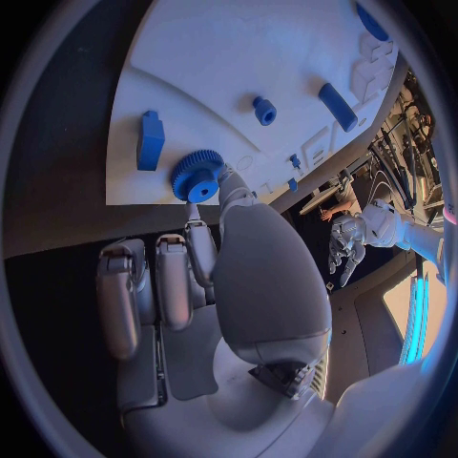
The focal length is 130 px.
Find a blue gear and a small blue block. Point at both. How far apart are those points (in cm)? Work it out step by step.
Blue gear: pixel (195, 178), depth ≈ 11.5 cm
Small blue block: pixel (152, 138), depth ≈ 5.6 cm
Difference across the image ≈ 1.1 cm
Depth difference = 11.5 - 5.6 = 5.9 cm
Straight-line distance = √(difference across the image² + depth difference²) = √(1.1² + 5.9²) = 6.0 cm
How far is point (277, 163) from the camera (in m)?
0.191
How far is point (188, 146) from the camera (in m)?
0.099
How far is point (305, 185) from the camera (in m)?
0.411
